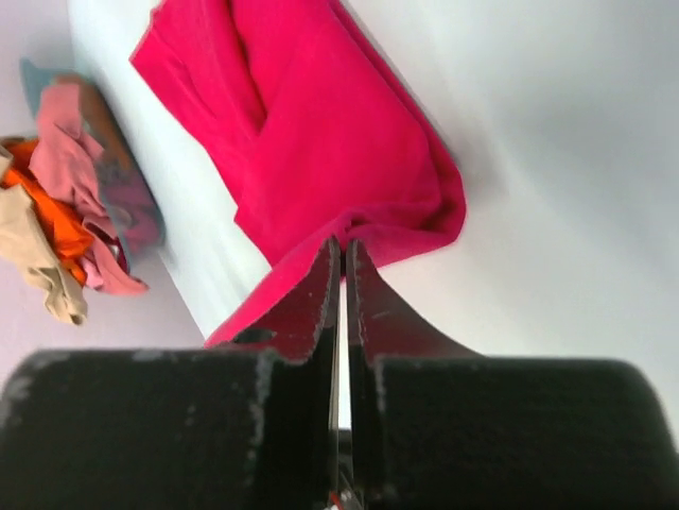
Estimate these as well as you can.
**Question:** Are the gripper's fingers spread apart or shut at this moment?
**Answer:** The gripper is closed, with its fingertips together.

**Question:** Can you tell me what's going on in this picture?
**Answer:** A dark two-fingered gripper is at the edge of a bright pinkish-red cloth on a white surface, with a pile of pink, orange, beige and other coloured fabrics off to the left.

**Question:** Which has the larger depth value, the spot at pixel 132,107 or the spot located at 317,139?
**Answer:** spot at pixel 132,107

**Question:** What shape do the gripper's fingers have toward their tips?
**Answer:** Tapered, narrowing to a point

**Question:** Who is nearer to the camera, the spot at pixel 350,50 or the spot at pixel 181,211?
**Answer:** spot at pixel 350,50

